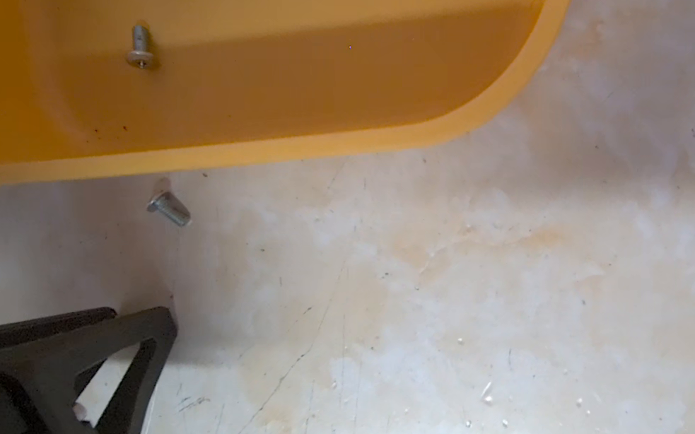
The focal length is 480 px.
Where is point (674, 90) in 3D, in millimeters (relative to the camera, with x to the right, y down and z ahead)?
(124, -46, 161)

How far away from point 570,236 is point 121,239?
0.20 m

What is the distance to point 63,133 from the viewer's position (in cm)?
25.5

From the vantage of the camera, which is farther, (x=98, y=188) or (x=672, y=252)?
(x=98, y=188)

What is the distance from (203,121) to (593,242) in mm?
174

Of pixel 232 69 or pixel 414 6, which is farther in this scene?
pixel 232 69

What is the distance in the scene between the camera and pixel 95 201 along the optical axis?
261 mm

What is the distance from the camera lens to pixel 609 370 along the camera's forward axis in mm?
171

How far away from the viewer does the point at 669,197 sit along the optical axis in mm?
162

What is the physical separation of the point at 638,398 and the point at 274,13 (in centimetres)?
21.2

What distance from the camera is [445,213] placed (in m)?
0.20

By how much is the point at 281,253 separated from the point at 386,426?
86 mm

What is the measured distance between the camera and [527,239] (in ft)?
0.60

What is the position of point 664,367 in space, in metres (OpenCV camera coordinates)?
(0.126, 0.056, 0.162)

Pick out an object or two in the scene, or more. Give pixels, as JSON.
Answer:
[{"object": "yellow storage box", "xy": [232, 155]}]

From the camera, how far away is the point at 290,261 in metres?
0.22

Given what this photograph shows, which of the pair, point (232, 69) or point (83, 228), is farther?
point (83, 228)

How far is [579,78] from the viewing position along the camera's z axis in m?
0.17
